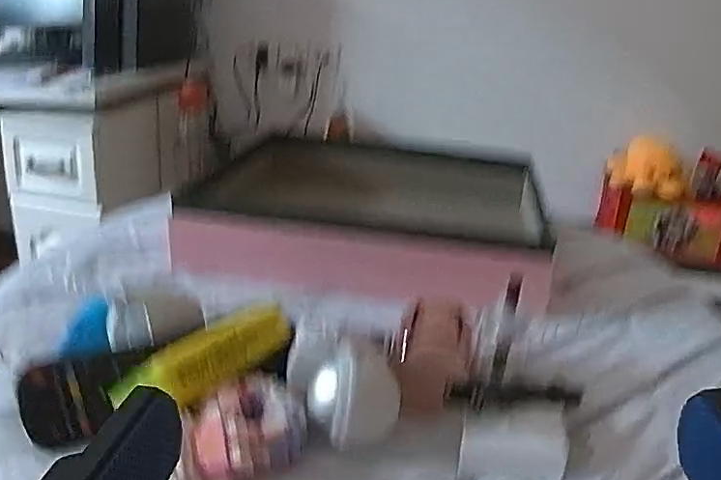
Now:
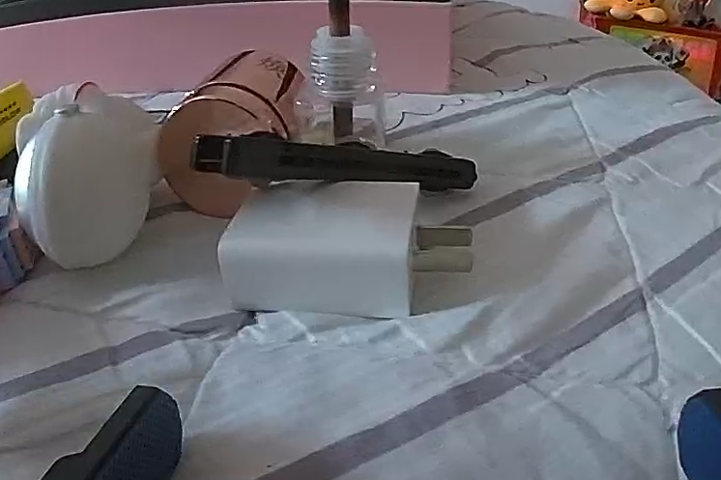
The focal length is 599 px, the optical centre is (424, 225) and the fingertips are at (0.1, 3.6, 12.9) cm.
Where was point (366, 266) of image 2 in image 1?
[544, 459]
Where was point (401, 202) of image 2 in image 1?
[556, 422]
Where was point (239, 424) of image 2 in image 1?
out of view
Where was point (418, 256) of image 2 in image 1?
[561, 450]
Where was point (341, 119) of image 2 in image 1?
[499, 355]
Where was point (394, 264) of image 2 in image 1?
[559, 459]
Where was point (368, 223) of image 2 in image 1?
[540, 433]
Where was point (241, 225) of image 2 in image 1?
[468, 433]
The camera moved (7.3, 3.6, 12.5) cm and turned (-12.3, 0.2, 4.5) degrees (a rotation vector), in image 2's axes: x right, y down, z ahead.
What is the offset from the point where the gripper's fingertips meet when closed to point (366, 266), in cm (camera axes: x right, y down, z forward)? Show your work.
Same point in image 1: (544, 459)
Lens distortion: too large to triangulate
Depth ≈ 14.4 cm
Right of the camera = (x - centre x) * depth / focal length = (366 - 424) * 14.4 / 599 = -1.4 cm
Down from the camera = (y - centre y) * depth / focal length = (266 - 225) * 14.4 / 599 = 1.0 cm
From the fingertips = (right, down, depth) - fingertips = (-1.4, 1.0, 14.4) - (0.1, 3.6, 12.9) = (-1.5, -2.6, 1.5) cm
Between the fingers? no
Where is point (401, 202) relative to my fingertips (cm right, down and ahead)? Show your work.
Same point in image 1: (556, 422)
Lens distortion: too large to triangulate
Depth ≈ 16.0 cm
Right of the camera = (x - centre x) * depth / focal length = (401 - 424) * 16.0 / 599 = -0.6 cm
Down from the camera = (y - centre y) * depth / focal length = (202 - 225) * 16.0 / 599 = -0.6 cm
From the fingertips = (right, down, depth) - fingertips = (-0.6, -0.6, 16.0) - (0.1, 3.6, 12.9) = (-0.7, -4.2, 3.1) cm
Between the fingers? no
